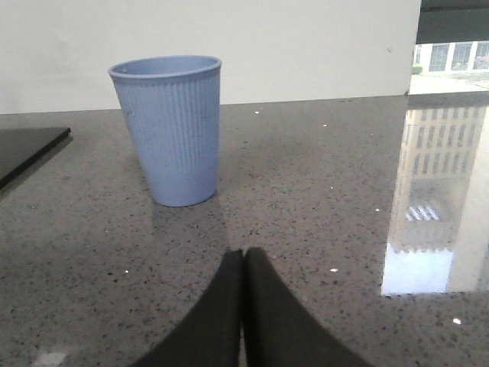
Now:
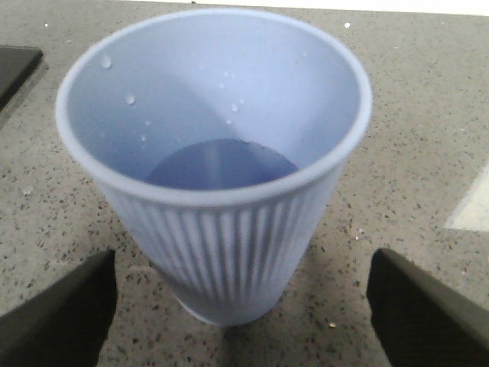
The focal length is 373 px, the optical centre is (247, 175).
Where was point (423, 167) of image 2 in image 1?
[297, 151]
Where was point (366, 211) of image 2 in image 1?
[262, 167]
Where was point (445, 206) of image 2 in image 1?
[306, 162]
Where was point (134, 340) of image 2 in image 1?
[130, 214]
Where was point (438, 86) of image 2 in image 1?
[312, 125]
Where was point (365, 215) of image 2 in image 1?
[261, 168]
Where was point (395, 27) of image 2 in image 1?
[290, 106]
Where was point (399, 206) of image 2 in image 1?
[281, 164]
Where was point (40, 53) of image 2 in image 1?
[69, 130]
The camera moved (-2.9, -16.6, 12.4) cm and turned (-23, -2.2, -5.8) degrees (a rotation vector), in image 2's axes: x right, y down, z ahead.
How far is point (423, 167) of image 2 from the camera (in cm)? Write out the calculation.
Match in image 1: (297, 151)
Lens distortion: small
Corrected for the turn = (297, 151) rotated by (23, 2.2, 5.8) degrees = (329, -6)
Parallax in y = -6 - 167 = -173 px
Pixels from centre = -6 - 175 = -181 px
Depth = (focal length · move down - pixels from centre · move ahead) / parallax = (373 · (-16.6) - (-181) · 12.4) / (-173) = (-6191.8 - (-2244.4)) / (-173) = -3947.4 / (-173) = 22.8 cm
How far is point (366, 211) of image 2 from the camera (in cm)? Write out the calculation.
Match in image 1: (262, 167)
Lens distortion: small
Corrected for the turn = (262, 167) rotated by (23, 2.2, 5.8) degrees = (288, 10)
Parallax in y = 10 - 211 = -201 px
Pixels from centre = 10 - 175 = -165 px
Depth = (focal length · move down - pixels from centre · move ahead) / parallax = (373 · (-16.6) - (-165) · 12.4) / (-201) = (-6191.8 - (-2046)) / (-201) = -4145.8 / (-201) = 20.6 cm
